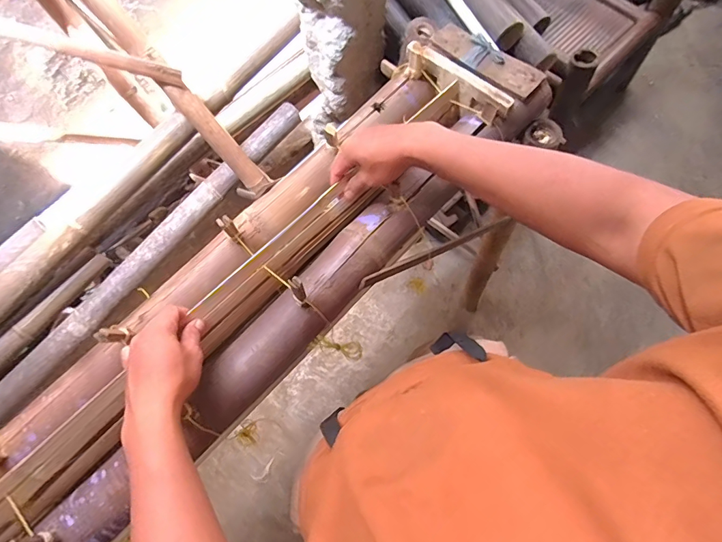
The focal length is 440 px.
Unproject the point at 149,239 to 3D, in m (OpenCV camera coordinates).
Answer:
(-0.529, -0.078, 1.096)

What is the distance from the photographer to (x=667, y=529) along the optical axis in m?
0.189

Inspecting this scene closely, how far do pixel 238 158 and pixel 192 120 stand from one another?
13.4 centimetres

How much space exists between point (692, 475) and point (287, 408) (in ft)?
4.484

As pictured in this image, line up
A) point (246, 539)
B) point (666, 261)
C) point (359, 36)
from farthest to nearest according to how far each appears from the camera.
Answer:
point (246, 539) > point (359, 36) > point (666, 261)

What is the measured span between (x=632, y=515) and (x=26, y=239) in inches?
49.86

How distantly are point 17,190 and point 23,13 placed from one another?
1.827ft

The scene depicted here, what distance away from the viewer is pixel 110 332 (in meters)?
0.507

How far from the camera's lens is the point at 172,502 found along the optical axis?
1.242 ft

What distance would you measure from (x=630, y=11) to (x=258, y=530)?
220.5 centimetres

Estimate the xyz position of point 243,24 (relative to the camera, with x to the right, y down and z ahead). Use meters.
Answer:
(-0.422, -0.884, 1.558)

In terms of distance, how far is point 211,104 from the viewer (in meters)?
1.072

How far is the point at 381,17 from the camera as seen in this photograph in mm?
898

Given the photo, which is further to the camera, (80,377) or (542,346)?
(542,346)

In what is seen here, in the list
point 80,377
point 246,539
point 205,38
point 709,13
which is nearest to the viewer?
point 80,377

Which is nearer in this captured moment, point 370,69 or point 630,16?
point 370,69

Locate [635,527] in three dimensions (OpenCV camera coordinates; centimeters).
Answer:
(12.3, 11.4, 19.7)

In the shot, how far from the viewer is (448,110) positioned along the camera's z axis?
67.8cm

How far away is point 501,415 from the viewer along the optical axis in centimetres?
33.2

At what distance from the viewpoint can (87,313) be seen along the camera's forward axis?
106.6 centimetres

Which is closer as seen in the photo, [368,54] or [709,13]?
[368,54]

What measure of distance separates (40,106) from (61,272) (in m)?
0.521

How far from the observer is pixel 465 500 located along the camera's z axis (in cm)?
28.0
